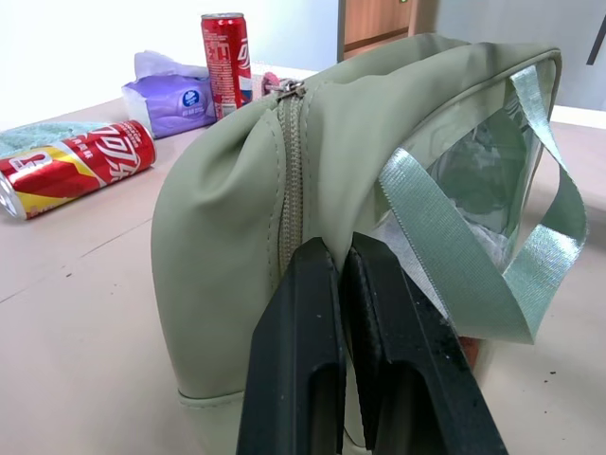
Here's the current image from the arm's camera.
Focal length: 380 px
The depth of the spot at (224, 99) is 18.9 inches.
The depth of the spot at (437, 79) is 4.6 inches.
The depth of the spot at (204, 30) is 17.9 inches.
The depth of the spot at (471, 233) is 4.4 inches.
